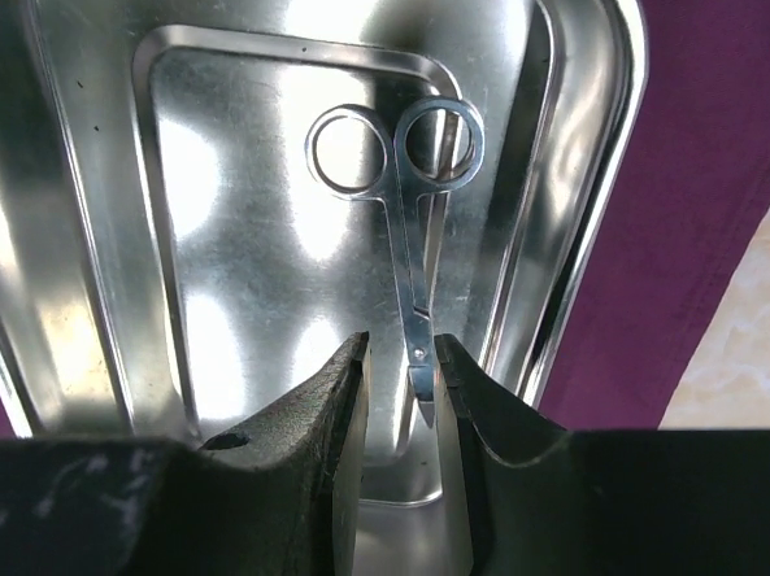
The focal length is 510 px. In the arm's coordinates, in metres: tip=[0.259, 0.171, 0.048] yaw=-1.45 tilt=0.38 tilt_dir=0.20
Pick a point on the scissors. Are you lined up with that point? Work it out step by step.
Scissors: at (399, 186)
Spot straight below the gripper: (406, 288)
Error right in the image ≈ -0.003 m
Error up in the image ≈ 0.036 m
Image right, in the arm's axes = (cos(yaw), sin(yaw)) = (cos(-1.45), sin(-1.45)) = (0.121, -0.993)
Image up, in the arm's axes = (-sin(yaw), cos(yaw)) = (0.993, 0.121)
Move = error right × image right + error up × image up = -0.003 × (0.121, -0.993) + 0.036 × (0.993, 0.121) = (0.035, 0.007) m
Goal = tip + move = (0.259, 0.171) + (0.035, 0.007) = (0.294, 0.178) m
Length of the move = √(0.035² + 0.007²) = 0.036 m
Lined up (within 0.02 m)? 0.036 ≥ 0.02, so no
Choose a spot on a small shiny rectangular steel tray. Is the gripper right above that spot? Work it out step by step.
Small shiny rectangular steel tray: at (183, 274)
Spot straight below the gripper: (406, 288)
Error right in the image ≈ -0.079 m
Error up in the image ≈ -0.001 m
Image right, in the arm's axes = (cos(yaw), sin(yaw)) = (cos(-1.45), sin(-1.45)) = (0.121, -0.993)
Image up, in the arm's axes = (-sin(yaw), cos(yaw)) = (0.993, 0.121)
Move = error right × image right + error up × image up = -0.079 × (0.121, -0.993) + (-0.001) × (0.993, 0.121) = (-0.011, 0.078) m
Goal = tip + move = (0.259, 0.171) + (-0.011, 0.078) = (0.248, 0.249) m
Length of the move = √((-0.011)² + 0.078²) = 0.079 m
Lined up (within 0.02 m)? 0.079 ≥ 0.02, so no
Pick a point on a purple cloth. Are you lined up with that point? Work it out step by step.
Purple cloth: at (736, 21)
Spot straight below the gripper: (406, 288)
Error right in the image ≈ 0.087 m
Error up in the image ≈ 0.084 m
Image right, in the arm's axes = (cos(yaw), sin(yaw)) = (cos(-1.45), sin(-1.45)) = (0.121, -0.993)
Image up, in the arm's axes = (-sin(yaw), cos(yaw)) = (0.993, 0.121)
Move = error right × image right + error up × image up = 0.087 × (0.121, -0.993) + 0.084 × (0.993, 0.121) = (0.094, -0.076) m
Goal = tip + move = (0.259, 0.171) + (0.094, -0.076) = (0.353, 0.095) m
Length of the move = √(0.094² + (-0.076)²) = 0.121 m
Lined up (within 0.02 m)? 0.121 ≥ 0.02, so no
